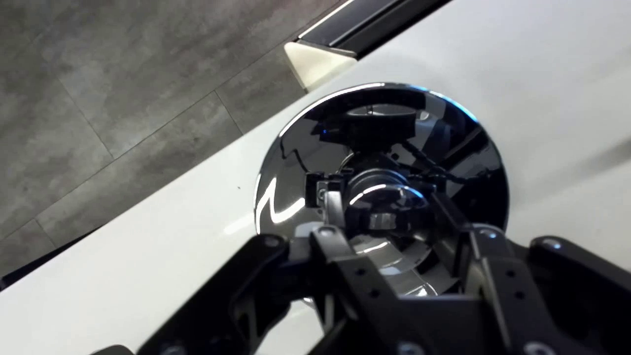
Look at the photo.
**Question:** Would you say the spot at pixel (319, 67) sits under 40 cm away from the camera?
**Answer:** yep

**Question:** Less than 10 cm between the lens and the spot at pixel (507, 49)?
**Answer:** nope

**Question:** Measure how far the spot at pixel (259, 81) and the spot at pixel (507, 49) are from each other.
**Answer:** around 93.4 cm

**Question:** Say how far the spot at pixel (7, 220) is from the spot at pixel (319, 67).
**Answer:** around 165.9 cm

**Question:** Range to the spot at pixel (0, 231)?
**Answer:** around 140.6 cm

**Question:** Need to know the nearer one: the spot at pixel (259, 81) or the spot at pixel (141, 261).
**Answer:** the spot at pixel (141, 261)

